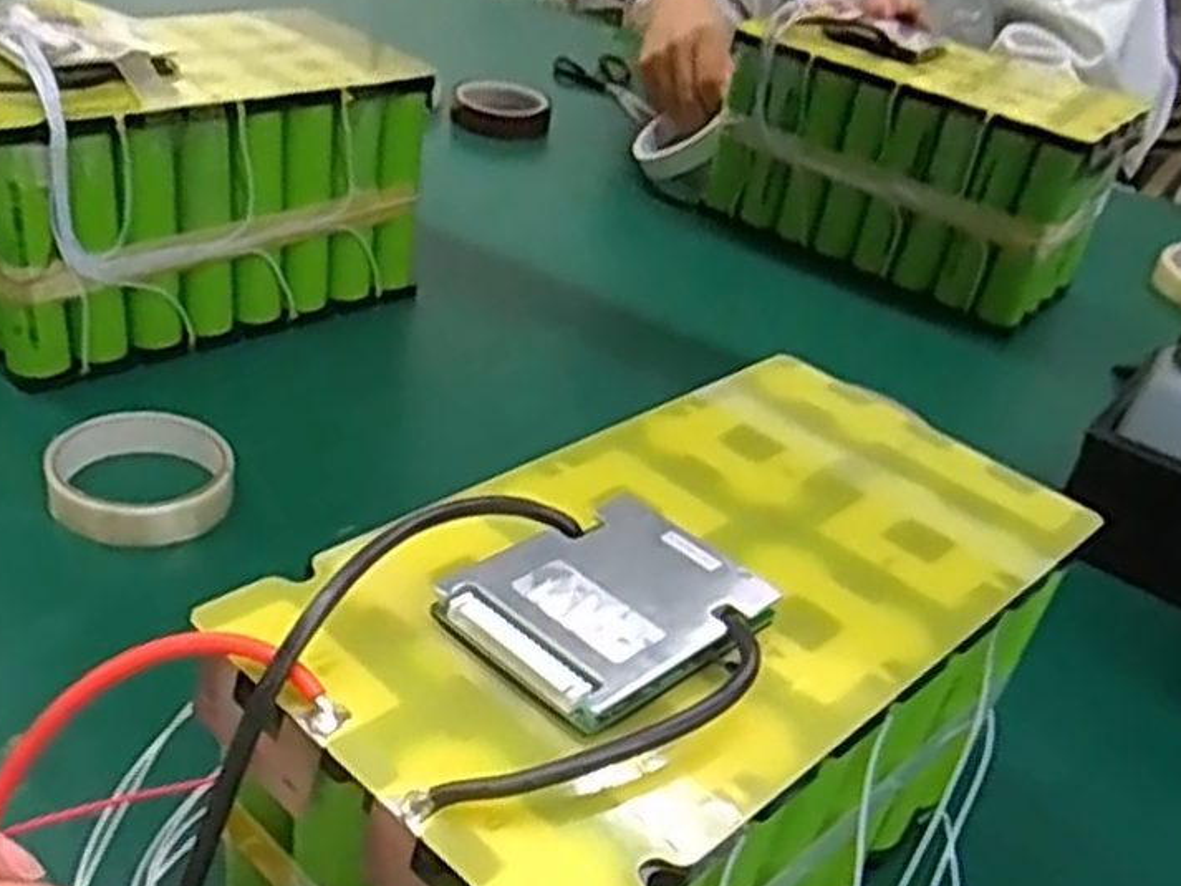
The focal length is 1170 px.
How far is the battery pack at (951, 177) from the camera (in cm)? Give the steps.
Edges: (727, 98), (1096, 226)
True span ~ 29.4 cm
Apparent span = sqrt((1096 - 727)**2 + (226 - 98)**2) = 391 px
Distance = focal length * true span / apparent span = 1170 * 29.4 / 391 = 88.0 cm
